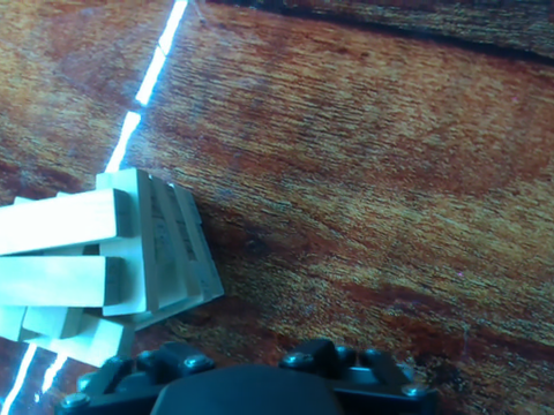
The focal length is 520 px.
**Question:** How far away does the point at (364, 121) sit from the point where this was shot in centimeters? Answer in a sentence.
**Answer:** The point at (364, 121) lies at roughly 33.3 centimeters from the camera.

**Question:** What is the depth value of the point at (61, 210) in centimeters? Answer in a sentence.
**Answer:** The point at (61, 210) sits 26.1 centimeters from the camera.

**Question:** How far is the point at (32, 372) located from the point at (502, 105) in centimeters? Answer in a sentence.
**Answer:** The distance separating the point at (32, 372) and the point at (502, 105) is roughly 36.0 centimeters.

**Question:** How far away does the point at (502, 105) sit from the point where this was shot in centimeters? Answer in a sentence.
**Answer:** The point at (502, 105) has a depth from the camera of 31.4 centimeters.

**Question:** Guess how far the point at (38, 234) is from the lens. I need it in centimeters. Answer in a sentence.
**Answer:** From the viewpoint of this photo, the point at (38, 234) is 26.2 centimeters away.

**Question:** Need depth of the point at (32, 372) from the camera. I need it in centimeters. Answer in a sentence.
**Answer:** The z-distance from the camera to the point at (32, 372) is 36.9 centimeters.

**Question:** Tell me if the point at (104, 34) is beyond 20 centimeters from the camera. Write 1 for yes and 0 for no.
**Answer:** 1

